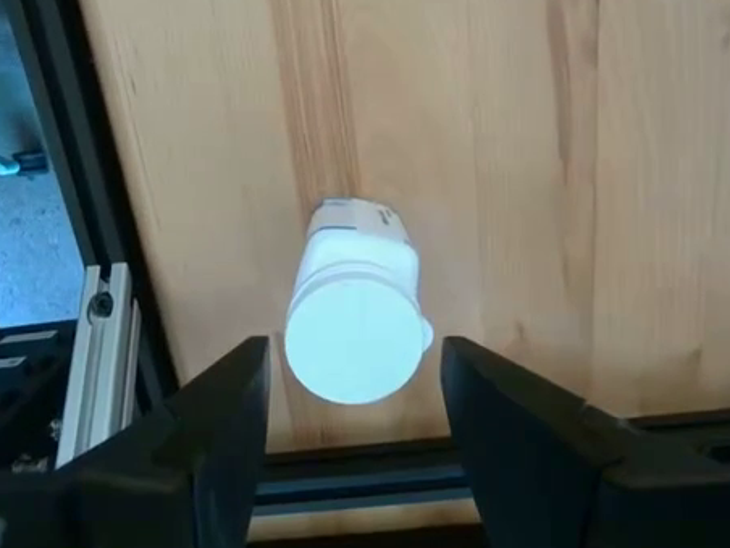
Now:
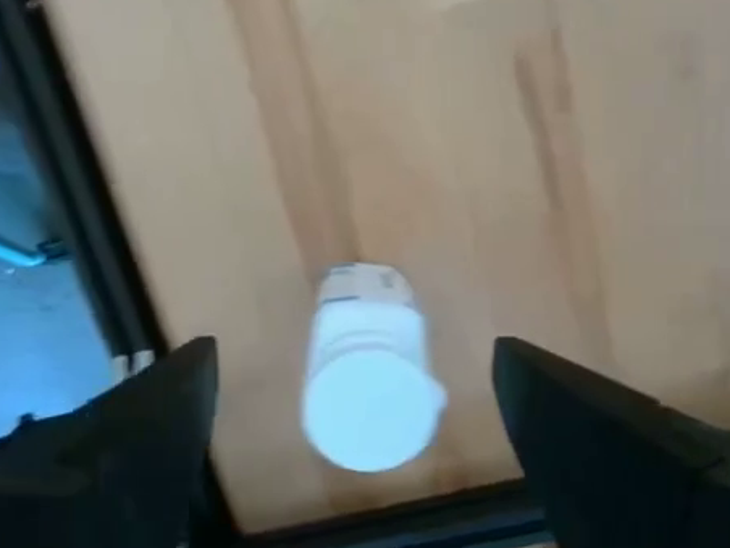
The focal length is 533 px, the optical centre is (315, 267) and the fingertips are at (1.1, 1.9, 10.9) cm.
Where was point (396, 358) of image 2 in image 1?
[389, 291]
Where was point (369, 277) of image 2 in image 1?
[365, 211]
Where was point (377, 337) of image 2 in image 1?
[371, 268]
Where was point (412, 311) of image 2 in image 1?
[408, 247]
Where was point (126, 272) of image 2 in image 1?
[111, 185]
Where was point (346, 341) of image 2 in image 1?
[339, 269]
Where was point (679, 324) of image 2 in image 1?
[662, 302]
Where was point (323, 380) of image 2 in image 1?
[309, 306]
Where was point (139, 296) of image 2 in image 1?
[122, 209]
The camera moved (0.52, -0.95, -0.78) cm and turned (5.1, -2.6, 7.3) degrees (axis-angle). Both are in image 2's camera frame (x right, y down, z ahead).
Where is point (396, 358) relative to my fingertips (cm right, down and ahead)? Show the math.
Same point in image 1: (389, 291)
Lens distortion: small
Without the rotation = (389, 291) rotated by (-5.1, 2.6, -7.3) degrees = (420, 328)
Shift in y = 328 - 358 = -30 px
Pixels from centre = 328 - 267 = 61 px
Depth = (focal length * move down - pixels from centre * move ahead) / shift = (533 * (-0.95) - 61 * (-0.78)) / (-30) = (-506.35 - (-47.58)) / (-30) = -458.77 / (-30) = 15.3 cm
Right of the camera = (x - centre x) * depth / focal length = (396 - 315) * 15.3 / 533 = 2.3 cm
Down from the camera = (y - centre y) * depth / focal length = (358 - 267) * 15.3 / 533 = 2.6 cm
From the fingertips = (right, down, depth) - fingertips = (2.3, 2.6, 15.3) - (1.1, 1.9, 10.9) = (1.2, 0.7, 4.4) cm
Between the fingers? no
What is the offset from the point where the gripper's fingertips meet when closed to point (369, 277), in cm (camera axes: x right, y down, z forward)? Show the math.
Same point in image 1: (365, 211)
Lens distortion: small
Without the rotation = (365, 211) rotated by (-5.1, 2.6, -7.3) degrees = (385, 251)
Shift in y = 251 - 277 = -26 px
Pixels from centre = 251 - 267 = -16 px
Depth = (focal length * move down - pixels from centre * move ahead) / shift = (533 * (-0.95) - (-16) * (-0.78)) / (-26) = (-506.35 - 12.48) / (-26) = -518.83 / (-26) = 20.0 cm
Right of the camera = (x - centre x) * depth / focal length = (369 - 315) * 20.0 / 533 = 2.0 cm
Down from the camera = (y - centre y) * depth / focal length = (277 - 267) * 20.0 / 533 = 0.4 cm
From the fingertips = (right, down, depth) - fingertips = (2.0, 0.4, 20.0) - (1.1, 1.9, 10.9) = (0.9, -1.5, 9.1) cm
Between the fingers? no
